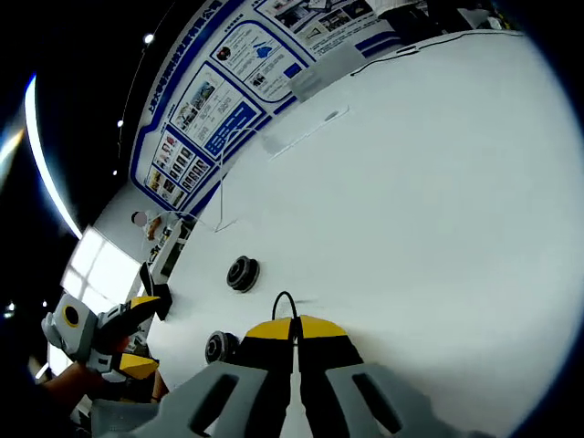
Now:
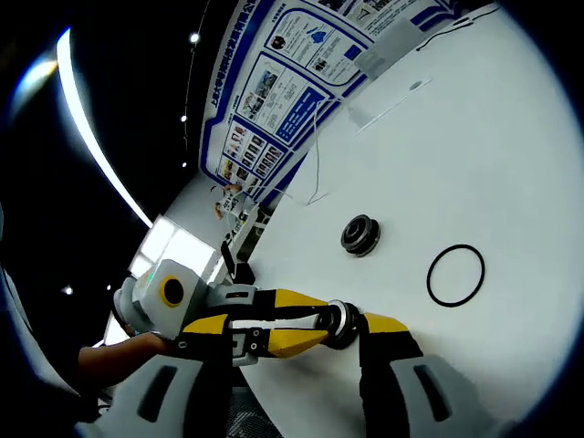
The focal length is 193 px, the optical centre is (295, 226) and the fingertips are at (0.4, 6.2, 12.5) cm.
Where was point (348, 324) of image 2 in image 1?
[227, 350]
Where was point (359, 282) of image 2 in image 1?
[237, 315]
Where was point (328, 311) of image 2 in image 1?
[213, 340]
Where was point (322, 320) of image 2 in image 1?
[209, 347]
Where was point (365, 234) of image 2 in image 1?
[243, 274]
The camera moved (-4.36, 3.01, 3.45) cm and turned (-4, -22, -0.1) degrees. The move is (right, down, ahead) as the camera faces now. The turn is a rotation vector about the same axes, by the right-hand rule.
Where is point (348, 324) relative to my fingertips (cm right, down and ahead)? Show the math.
Match in image 1: (227, 350)
Lens distortion: too large to triangulate
Depth by eye: about 12.9 cm
Right of the camera: about 4.0 cm
Down from the camera: about 7.4 cm
Offset = (right, down, depth) - fingertips = (4.0, 7.4, 12.9) - (0.4, 6.2, 12.5) = (3.6, 1.2, 0.4) cm
Is that point where the fingertips would close? maybe
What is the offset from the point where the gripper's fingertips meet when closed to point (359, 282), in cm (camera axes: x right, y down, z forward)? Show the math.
Match in image 1: (237, 315)
Lens distortion: too large to triangulate
Depth by eye: about 16.8 cm
Right of the camera: about 6.0 cm
Down from the camera: about 5.2 cm
Offset = (right, down, depth) - fingertips = (6.0, 5.2, 16.8) - (0.4, 6.2, 12.5) = (5.6, -1.0, 4.3) cm
Is that point where the fingertips would close? no
